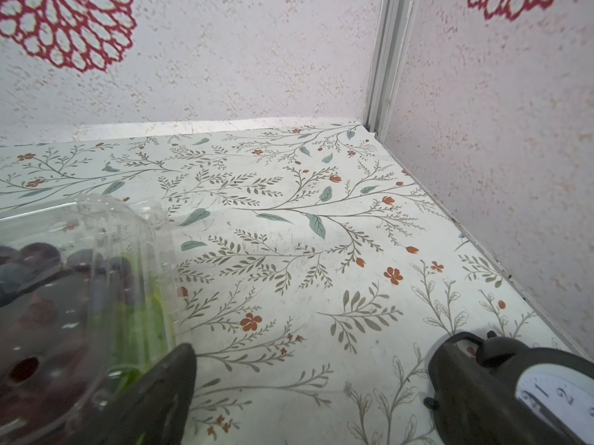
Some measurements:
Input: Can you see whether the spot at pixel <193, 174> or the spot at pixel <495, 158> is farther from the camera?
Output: the spot at pixel <193, 174>
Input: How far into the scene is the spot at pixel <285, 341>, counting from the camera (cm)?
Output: 18.4 cm
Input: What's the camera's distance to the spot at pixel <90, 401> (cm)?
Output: 11.2 cm
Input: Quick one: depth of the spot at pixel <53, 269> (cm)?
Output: 14.9 cm
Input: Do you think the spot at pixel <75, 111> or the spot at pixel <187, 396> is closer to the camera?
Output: the spot at pixel <187, 396>
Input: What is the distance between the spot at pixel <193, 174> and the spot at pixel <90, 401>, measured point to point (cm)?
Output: 26.6 cm
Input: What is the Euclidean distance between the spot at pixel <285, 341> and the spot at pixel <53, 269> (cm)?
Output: 14.2 cm
